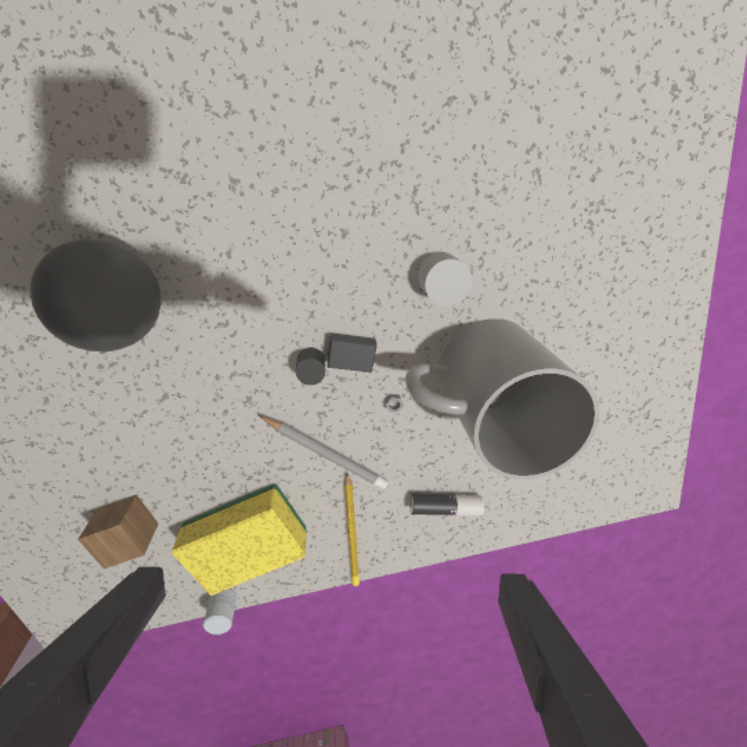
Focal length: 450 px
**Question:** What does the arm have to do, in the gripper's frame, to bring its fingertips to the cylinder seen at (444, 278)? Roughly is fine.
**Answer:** Right 5 cm, then up 6 cm, then forward 22 cm

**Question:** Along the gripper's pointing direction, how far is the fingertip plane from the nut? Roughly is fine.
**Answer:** 26 cm

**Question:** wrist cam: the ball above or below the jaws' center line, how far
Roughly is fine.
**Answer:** Up 6 cm

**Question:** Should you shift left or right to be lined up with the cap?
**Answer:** Left

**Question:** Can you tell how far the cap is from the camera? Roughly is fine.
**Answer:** 32 cm

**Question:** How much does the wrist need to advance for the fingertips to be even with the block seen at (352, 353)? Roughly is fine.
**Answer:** 23 cm

